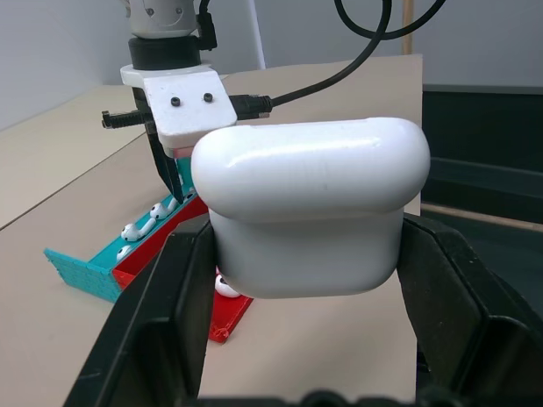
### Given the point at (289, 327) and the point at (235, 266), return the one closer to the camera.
Looks like the point at (235, 266).

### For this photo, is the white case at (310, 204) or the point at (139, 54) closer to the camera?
The white case at (310, 204) is closest.

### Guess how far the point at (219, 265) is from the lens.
0.092 meters or so.

